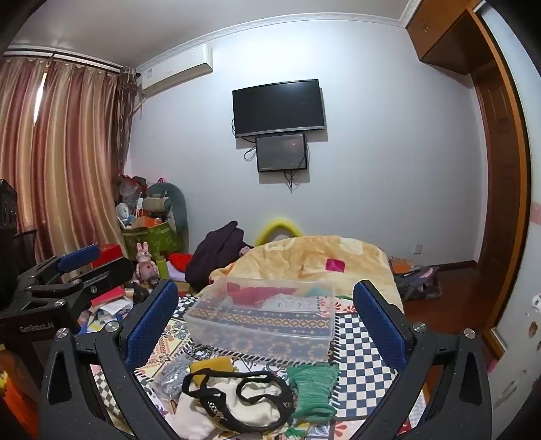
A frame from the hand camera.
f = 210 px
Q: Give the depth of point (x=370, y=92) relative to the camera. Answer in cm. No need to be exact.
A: 131cm.
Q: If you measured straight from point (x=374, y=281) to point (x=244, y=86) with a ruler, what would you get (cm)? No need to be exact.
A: 177cm.
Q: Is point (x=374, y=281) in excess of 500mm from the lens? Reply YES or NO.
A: YES.
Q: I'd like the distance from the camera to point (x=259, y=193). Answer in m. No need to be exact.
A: 1.75m.
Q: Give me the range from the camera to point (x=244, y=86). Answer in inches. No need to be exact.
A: 61in.
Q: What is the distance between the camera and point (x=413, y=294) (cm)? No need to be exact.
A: 121cm.
